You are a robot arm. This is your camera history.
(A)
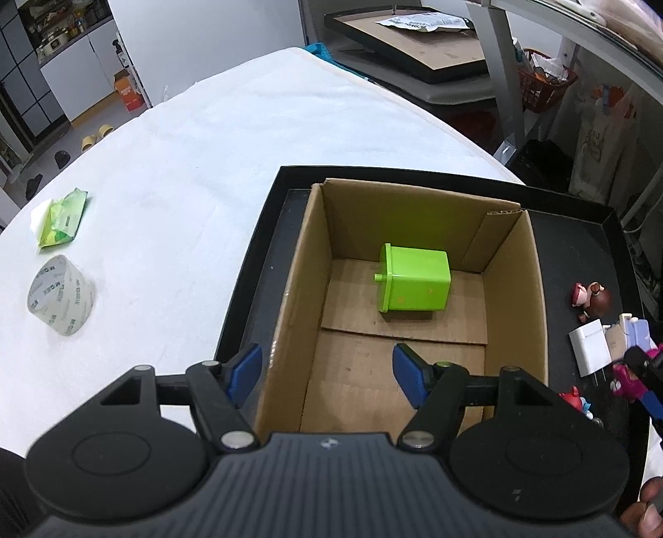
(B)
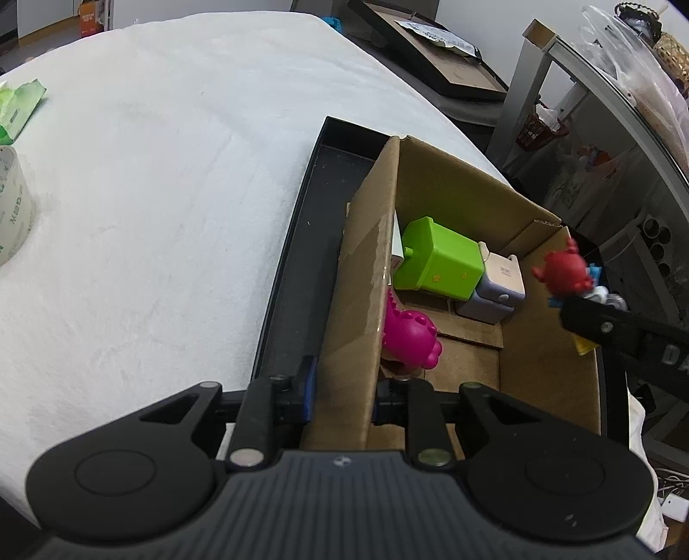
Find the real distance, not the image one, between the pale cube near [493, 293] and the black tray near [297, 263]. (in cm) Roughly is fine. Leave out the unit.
15

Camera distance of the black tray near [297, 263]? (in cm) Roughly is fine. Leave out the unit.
23

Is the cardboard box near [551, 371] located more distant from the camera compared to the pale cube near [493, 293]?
No.

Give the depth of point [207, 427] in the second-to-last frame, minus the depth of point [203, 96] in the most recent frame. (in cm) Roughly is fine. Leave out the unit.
-23

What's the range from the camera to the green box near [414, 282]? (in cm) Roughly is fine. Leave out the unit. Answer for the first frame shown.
21

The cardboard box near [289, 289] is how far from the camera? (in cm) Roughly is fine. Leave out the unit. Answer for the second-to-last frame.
17

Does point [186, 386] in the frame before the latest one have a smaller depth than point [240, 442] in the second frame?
No.

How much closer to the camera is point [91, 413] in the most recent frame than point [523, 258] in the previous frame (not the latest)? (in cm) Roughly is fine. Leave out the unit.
5

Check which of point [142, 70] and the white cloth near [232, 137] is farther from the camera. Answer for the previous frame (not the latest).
point [142, 70]

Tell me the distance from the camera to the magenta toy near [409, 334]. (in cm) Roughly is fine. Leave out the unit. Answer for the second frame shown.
19

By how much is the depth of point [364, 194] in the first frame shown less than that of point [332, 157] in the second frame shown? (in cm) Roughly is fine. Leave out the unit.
9

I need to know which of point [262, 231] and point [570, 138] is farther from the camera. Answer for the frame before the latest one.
point [570, 138]

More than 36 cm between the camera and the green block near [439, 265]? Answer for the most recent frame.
No.

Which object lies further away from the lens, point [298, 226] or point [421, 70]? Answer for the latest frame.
point [421, 70]

